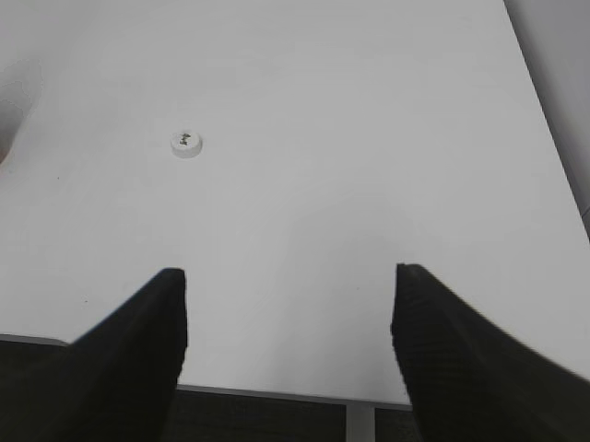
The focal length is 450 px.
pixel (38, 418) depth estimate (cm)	6.0
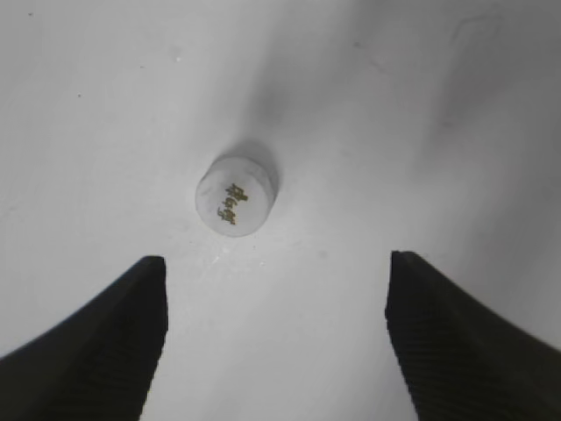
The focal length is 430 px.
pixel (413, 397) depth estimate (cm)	10.5
